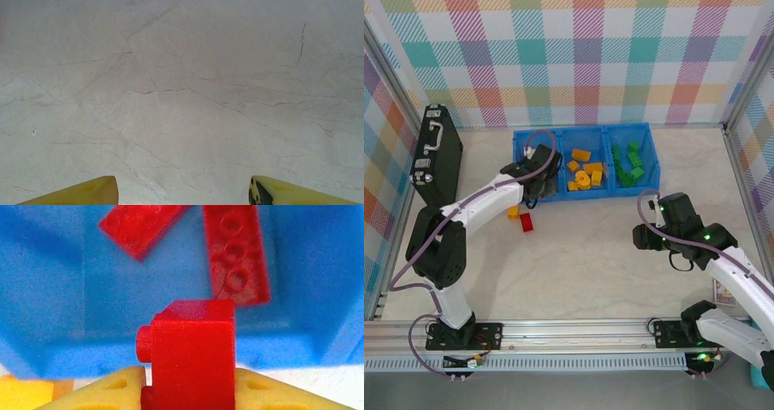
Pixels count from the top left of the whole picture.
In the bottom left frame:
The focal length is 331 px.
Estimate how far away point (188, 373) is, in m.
0.072
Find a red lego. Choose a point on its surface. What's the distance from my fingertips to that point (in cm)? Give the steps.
Where the fingertips would meet: pixel (187, 387), depth ≈ 9.3 cm
Red lego: pixel (192, 344), depth ≈ 7.2 cm
Ahead = object depth − fingertip depth = 7.2 − 9.3 = -2.1 cm
Right of the fingertips ≈ 0.1 cm
Down from the fingertips ≈ -1.7 cm
Total distance = √(ahead² + right² + down²) = √((-2.1)² + 0.1² + (-1.7)²) = 2.7 cm
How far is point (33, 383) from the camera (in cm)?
17.6
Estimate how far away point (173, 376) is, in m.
0.073
